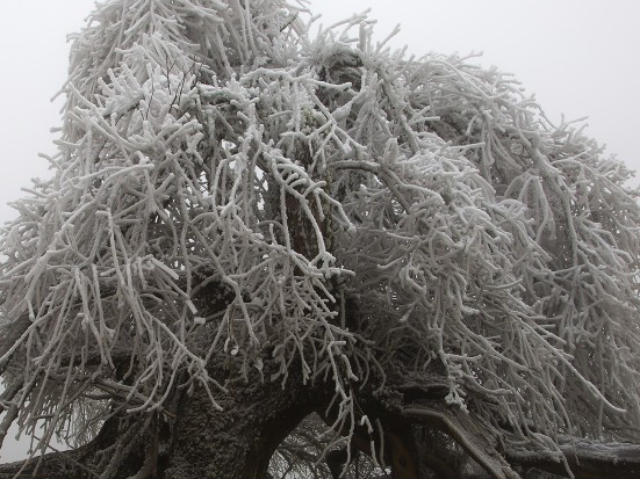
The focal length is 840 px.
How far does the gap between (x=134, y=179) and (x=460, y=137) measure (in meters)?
3.43

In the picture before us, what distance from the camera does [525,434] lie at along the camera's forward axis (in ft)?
20.1

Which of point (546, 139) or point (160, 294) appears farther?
point (546, 139)

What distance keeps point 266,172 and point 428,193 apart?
1069mm

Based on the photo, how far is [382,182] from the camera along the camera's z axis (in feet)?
19.3

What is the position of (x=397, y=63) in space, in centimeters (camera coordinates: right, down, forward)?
(59, -139, 687)

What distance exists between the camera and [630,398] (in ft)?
22.8

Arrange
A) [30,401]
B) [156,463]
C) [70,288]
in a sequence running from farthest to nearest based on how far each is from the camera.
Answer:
[156,463], [30,401], [70,288]

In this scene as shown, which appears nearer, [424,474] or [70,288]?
[70,288]

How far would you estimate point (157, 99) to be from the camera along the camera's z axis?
15.7 ft

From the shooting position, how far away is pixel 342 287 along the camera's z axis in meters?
5.82

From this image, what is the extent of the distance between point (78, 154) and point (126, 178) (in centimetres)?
40

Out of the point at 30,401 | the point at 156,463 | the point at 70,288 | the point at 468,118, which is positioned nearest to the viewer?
the point at 70,288

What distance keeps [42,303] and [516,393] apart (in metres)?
3.22

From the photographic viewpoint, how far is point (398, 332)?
20.9 ft

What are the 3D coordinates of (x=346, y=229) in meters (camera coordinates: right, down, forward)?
(0.18, -0.07, 6.15)

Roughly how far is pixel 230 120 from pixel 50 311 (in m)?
1.88

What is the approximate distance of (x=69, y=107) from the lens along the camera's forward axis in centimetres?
572

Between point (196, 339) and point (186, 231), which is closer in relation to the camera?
point (186, 231)

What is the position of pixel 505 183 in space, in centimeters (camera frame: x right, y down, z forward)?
(154, -46, 740)

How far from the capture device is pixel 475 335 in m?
5.63

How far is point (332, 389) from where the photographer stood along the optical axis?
6.42 meters

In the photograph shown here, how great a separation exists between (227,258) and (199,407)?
1.75 meters
